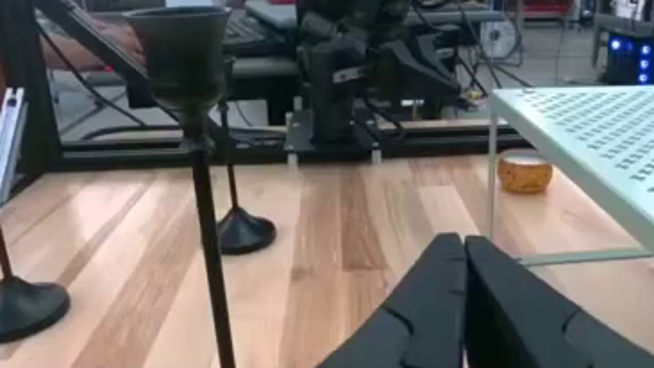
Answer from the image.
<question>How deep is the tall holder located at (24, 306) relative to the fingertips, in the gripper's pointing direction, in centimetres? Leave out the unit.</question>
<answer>24.8</answer>
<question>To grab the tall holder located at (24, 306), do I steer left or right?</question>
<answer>left</answer>
